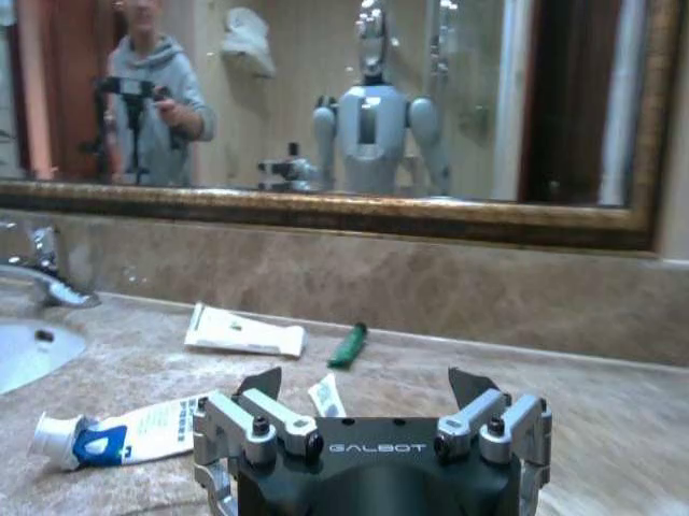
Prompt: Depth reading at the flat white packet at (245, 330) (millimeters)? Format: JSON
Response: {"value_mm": 527}

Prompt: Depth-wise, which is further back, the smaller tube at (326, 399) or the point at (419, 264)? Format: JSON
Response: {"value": "point at (419, 264)"}

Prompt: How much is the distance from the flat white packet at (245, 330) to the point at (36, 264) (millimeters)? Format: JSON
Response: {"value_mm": 433}

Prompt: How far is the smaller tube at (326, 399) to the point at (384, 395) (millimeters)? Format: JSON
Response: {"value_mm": 83}

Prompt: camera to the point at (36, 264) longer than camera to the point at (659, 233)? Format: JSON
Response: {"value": true}

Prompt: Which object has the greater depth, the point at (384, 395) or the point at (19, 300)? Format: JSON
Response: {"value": "point at (19, 300)"}

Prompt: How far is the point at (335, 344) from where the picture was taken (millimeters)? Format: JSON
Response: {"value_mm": 563}

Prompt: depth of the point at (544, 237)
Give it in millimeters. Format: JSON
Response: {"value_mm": 543}

